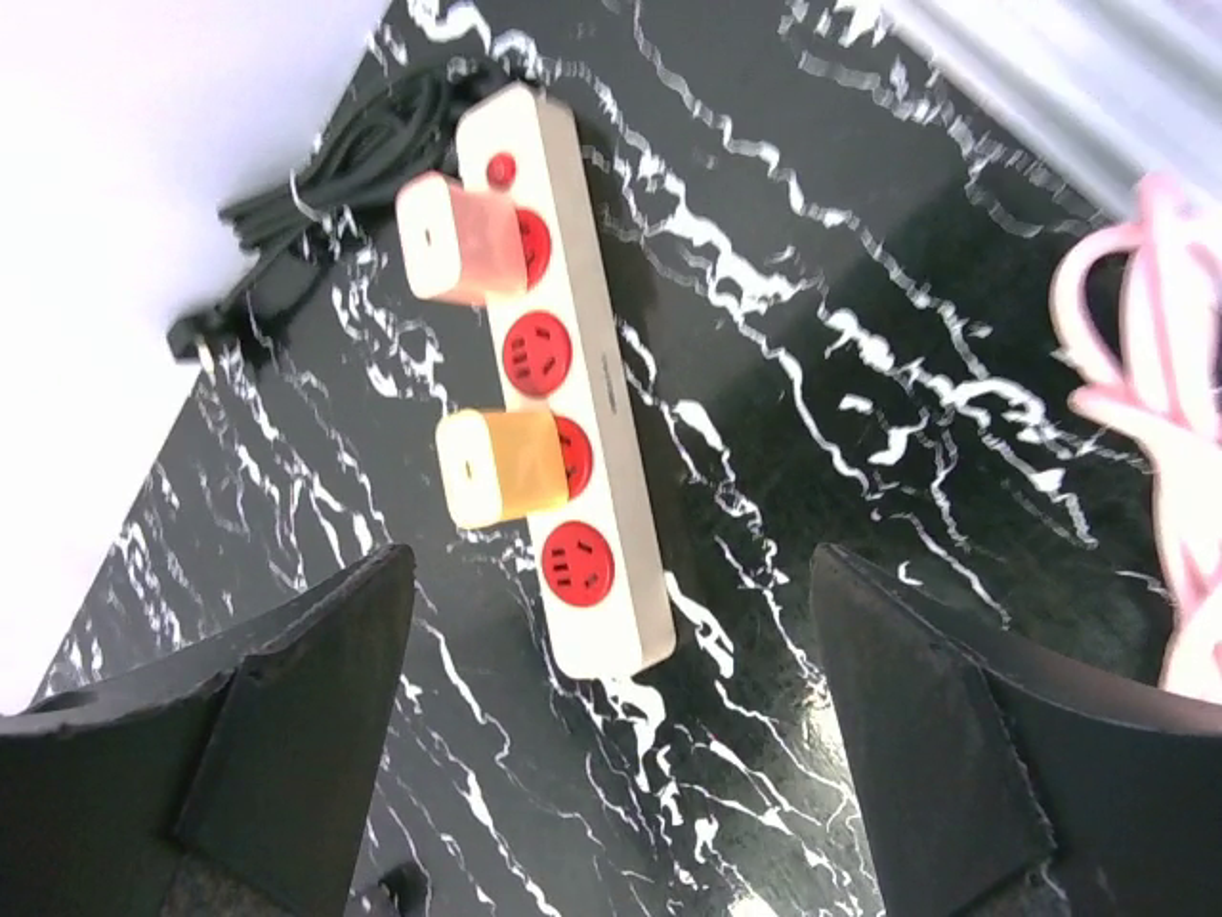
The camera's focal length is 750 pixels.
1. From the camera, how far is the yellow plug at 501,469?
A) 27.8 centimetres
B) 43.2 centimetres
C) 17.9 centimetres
A
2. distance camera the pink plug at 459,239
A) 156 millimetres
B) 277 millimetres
B
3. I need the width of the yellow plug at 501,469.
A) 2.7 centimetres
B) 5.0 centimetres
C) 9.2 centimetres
B
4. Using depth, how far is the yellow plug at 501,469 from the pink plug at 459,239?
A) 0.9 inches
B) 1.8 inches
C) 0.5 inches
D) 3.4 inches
D
